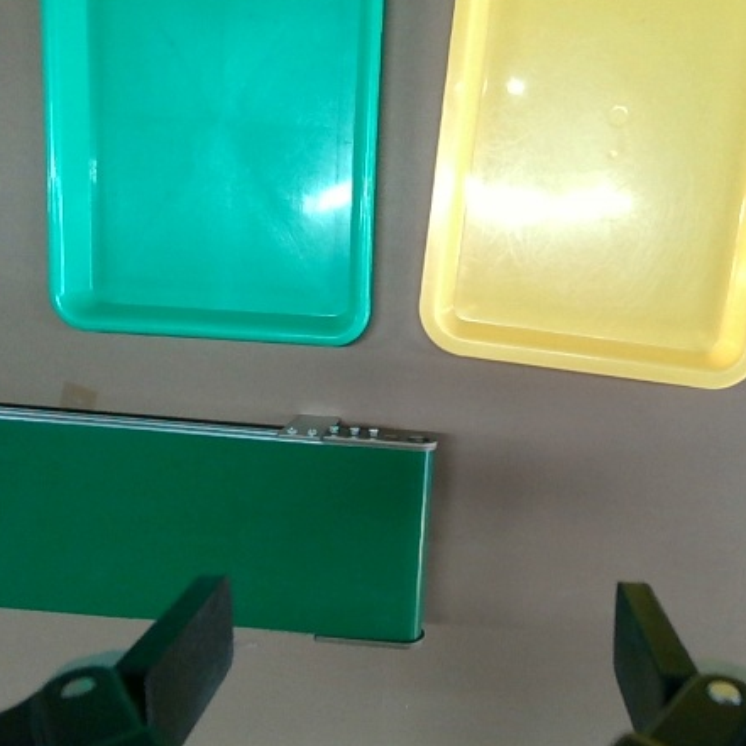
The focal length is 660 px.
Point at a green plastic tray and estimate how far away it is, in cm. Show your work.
Position in the image: (210, 73)
Edges: (48, 146), (374, 146)
Span in the image = 374 - 48 = 326 px
True span ~ 25.1 cm
Depth = focal length * true span / span in the image = 660 * 25.1 / 326 = 50.8 cm
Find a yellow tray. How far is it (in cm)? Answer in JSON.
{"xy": [631, 83], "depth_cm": 49.7}
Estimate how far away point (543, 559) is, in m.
0.554
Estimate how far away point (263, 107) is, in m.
0.508
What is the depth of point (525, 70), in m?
0.498
